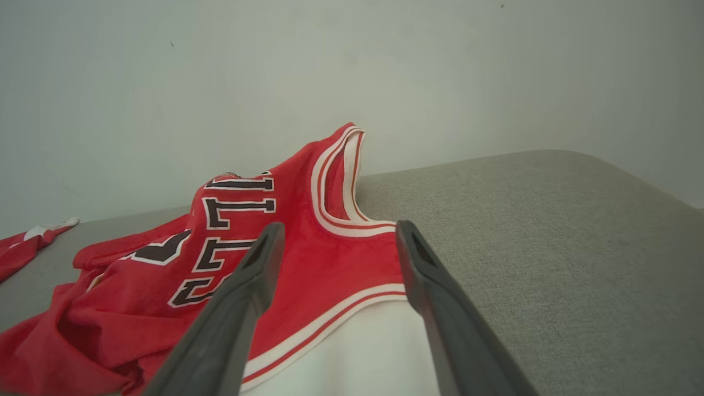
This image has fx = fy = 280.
the spot at x=87, y=187 to the white sleeve at pixel x=361, y=350 dist: 29 inches
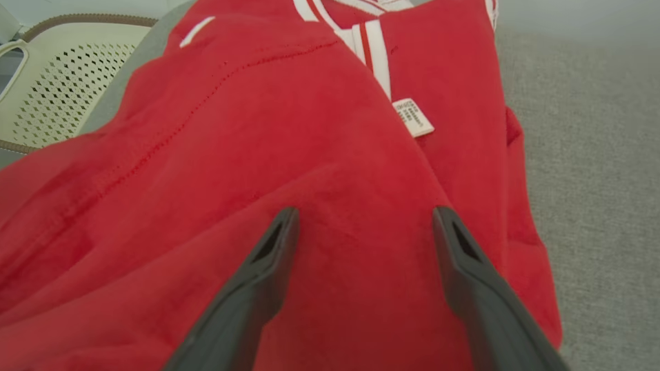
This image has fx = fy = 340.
the collar at pixel x=361, y=34 to the small white label at pixel x=412, y=118 dist: 2 inches
